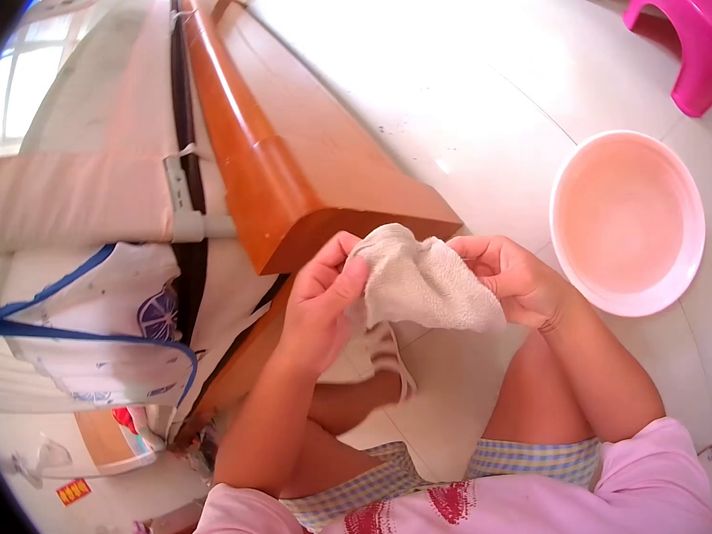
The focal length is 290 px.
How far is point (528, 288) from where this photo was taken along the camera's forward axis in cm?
19.7

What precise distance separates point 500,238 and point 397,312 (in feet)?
0.355

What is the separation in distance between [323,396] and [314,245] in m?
0.317

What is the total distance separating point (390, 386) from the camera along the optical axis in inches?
24.81

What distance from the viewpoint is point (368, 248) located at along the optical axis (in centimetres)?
20.9

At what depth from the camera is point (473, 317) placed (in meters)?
0.195

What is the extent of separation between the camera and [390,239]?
0.208m

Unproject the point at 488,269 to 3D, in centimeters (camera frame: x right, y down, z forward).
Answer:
(11.8, 0.2, 24.1)

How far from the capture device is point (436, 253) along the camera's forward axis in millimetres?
218

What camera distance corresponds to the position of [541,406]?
10.71 inches

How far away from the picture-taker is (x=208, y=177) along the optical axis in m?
0.320

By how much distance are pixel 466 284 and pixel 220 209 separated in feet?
0.885

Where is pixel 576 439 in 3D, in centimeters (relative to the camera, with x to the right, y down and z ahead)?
(25.8, 21.7, 23.2)

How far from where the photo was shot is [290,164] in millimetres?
283

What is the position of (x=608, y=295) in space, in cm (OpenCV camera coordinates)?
(44.8, 5.4, 37.5)

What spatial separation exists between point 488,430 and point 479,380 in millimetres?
391
